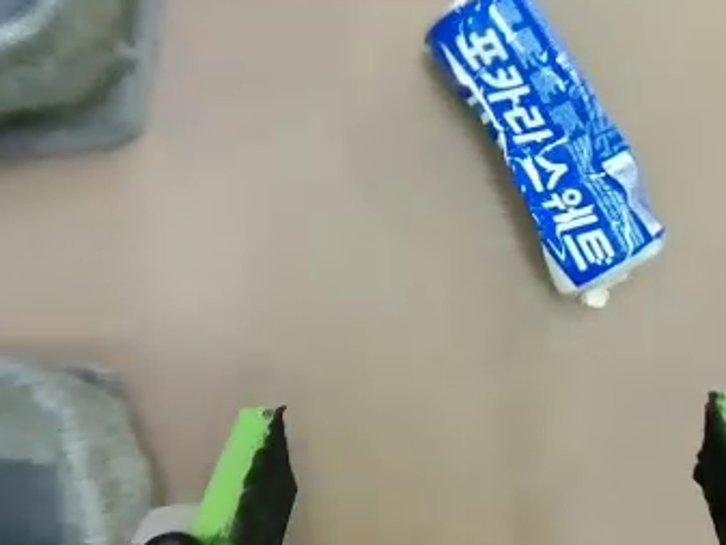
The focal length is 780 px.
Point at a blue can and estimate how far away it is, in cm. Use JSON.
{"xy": [569, 158], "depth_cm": 30.0}
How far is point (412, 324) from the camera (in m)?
0.314
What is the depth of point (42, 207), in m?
0.279
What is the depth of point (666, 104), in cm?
37.2
